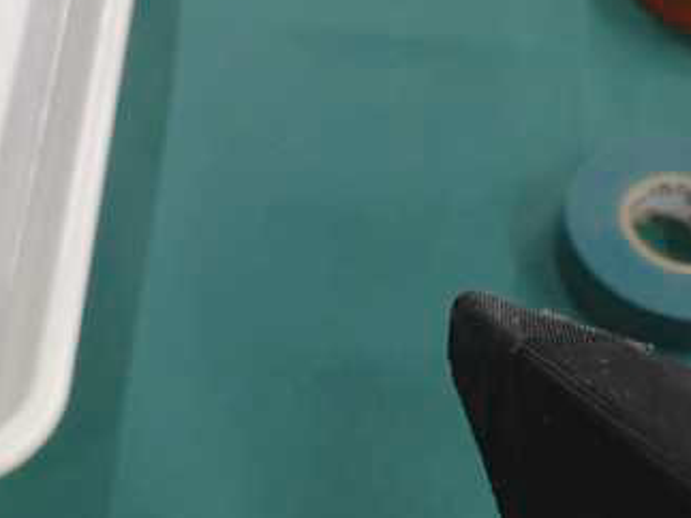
**Estimate the distance between the camera and point (x=433, y=446). (in cm)**
That's 40.0 cm.

**Tell me how far into the scene point (x=550, y=292) sits, measured from the camera. (in cm)**
It's 43.7 cm away.

**How far away from the viewer does point (x=617, y=281) sit? (in cm)**
The camera is 41.8 cm from point (x=617, y=281).

